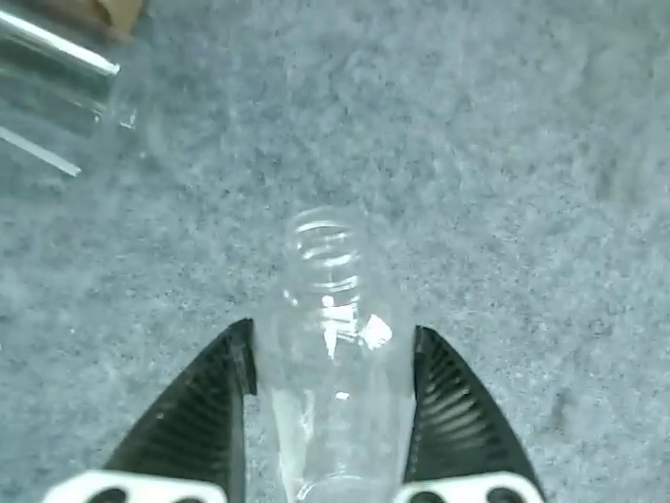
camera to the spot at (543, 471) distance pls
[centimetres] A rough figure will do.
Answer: It's about 24cm away.
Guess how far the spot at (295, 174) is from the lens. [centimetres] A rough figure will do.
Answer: It's about 19cm away.
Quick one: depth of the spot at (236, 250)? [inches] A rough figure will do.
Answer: The camera is 8in from the spot at (236, 250).
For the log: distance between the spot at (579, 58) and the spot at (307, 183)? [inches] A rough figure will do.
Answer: Estimated: 6in.
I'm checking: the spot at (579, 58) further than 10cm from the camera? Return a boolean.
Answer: true
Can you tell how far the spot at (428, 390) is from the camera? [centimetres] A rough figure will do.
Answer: Its depth is about 10cm.
